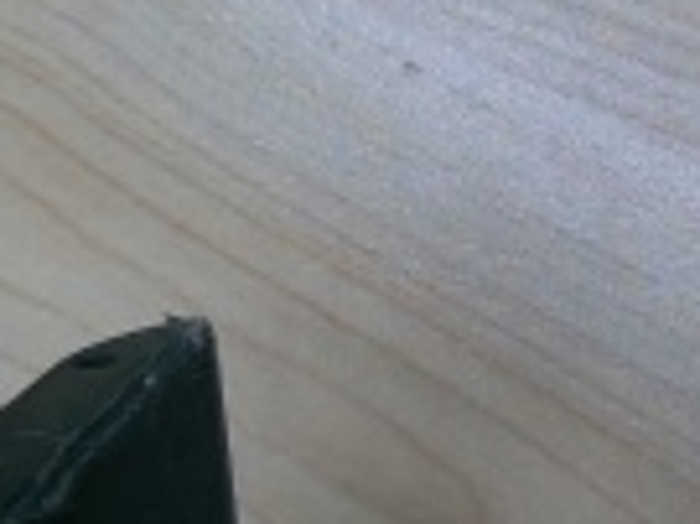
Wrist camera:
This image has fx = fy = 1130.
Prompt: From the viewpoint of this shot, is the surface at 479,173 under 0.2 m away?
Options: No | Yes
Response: Yes

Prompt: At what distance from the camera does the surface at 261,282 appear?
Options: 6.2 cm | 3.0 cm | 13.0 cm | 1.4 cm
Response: 13.0 cm

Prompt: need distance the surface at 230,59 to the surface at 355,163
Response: 2.0 cm.

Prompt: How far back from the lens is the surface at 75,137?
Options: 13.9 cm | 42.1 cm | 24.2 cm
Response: 13.9 cm

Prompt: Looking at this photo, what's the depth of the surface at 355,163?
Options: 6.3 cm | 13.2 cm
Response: 13.2 cm

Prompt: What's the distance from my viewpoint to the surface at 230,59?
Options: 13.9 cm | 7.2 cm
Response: 13.9 cm

